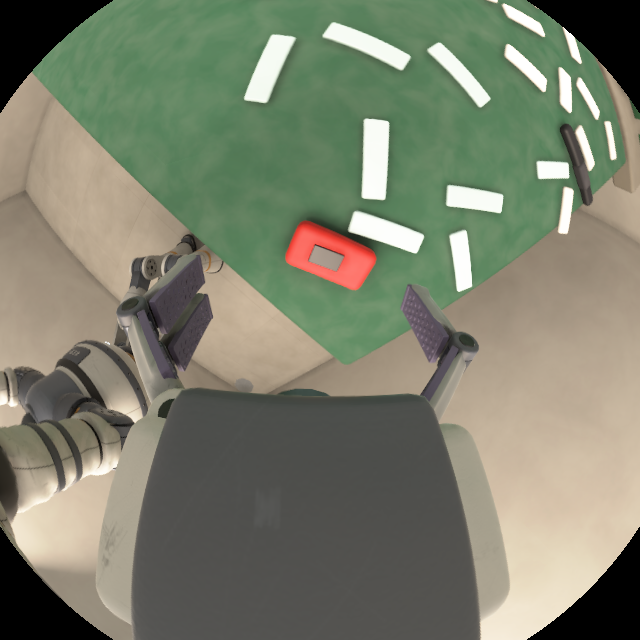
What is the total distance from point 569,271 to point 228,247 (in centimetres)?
136.0

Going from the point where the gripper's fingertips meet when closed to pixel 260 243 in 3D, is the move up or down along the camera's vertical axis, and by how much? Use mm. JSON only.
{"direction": "up", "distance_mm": 77}

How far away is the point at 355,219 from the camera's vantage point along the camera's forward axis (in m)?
0.24

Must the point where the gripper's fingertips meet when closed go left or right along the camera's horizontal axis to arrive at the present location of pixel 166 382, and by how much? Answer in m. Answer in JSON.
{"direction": "left", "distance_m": 0.035}

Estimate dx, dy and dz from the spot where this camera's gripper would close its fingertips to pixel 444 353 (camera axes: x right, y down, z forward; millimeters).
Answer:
(67, 33, -34)

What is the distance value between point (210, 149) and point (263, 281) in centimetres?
18.6

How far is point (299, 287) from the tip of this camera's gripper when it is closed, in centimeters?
17.7

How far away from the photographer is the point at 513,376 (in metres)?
0.65

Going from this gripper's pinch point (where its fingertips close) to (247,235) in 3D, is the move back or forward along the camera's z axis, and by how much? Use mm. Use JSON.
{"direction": "forward", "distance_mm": 128}

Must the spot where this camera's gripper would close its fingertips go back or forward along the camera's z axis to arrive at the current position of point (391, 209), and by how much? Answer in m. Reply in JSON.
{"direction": "forward", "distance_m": 0.108}

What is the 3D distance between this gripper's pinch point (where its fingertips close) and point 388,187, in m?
0.18

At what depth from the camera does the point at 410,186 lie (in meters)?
0.22

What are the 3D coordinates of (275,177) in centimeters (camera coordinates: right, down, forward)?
(-4.9, -15.8, 21.7)

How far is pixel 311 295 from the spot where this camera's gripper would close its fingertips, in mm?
183

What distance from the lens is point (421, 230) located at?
25.3cm

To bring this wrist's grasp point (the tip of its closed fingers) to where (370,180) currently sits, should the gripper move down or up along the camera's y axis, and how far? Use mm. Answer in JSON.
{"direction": "up", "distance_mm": 134}

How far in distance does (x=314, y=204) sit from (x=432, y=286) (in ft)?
0.65

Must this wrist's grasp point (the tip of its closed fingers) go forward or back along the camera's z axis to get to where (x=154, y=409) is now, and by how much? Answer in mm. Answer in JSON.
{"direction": "back", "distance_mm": 90}

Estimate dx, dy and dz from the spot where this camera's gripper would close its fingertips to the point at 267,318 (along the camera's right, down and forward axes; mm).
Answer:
(-298, 9, 1187)

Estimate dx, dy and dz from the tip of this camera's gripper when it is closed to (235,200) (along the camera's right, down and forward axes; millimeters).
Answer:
(-90, -122, 100)
